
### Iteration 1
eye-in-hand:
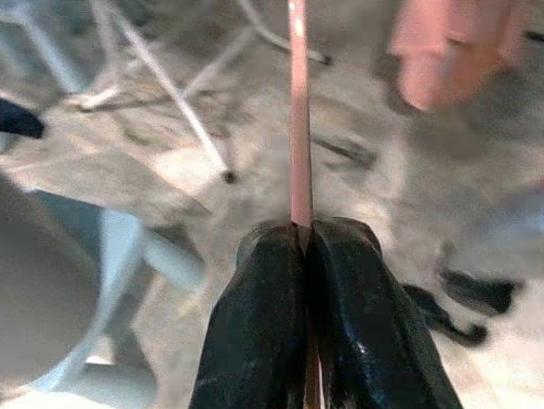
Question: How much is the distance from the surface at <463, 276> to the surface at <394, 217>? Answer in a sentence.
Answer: My estimate is 43.0 cm.

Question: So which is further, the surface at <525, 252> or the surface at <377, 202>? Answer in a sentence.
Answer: My answer is the surface at <377, 202>.


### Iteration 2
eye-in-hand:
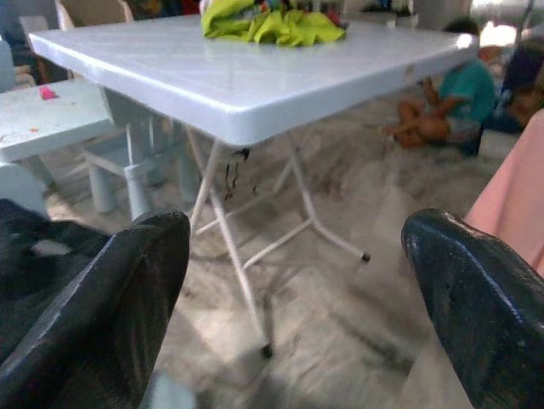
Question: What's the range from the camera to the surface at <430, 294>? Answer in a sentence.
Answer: I'd estimate 8.6 cm.

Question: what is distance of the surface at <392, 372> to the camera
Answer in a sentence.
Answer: It's 93.0 cm away.

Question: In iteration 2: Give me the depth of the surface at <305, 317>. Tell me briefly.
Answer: Around 106.9 cm.

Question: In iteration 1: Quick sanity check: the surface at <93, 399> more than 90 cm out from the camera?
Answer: No.

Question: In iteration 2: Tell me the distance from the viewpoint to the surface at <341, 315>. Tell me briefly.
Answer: Roughly 107.5 cm.

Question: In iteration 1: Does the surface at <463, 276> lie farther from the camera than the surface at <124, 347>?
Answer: No.

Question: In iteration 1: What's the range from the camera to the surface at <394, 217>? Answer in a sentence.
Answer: The surface at <394, 217> sits about 90.3 cm away.

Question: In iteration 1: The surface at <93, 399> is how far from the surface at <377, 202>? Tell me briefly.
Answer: Straight line: 73.1 cm.

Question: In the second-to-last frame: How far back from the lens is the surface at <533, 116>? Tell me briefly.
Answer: About 99.7 cm.

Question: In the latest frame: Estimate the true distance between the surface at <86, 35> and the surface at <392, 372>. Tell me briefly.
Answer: Straight line: 117.0 cm.

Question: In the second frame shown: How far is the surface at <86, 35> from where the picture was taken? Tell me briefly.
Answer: Maybe 81.9 cm.

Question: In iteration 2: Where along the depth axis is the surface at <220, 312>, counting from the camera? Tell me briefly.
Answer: Around 107.7 cm.

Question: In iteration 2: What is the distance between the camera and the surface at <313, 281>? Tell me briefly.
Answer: Somewhere near 118.8 cm.

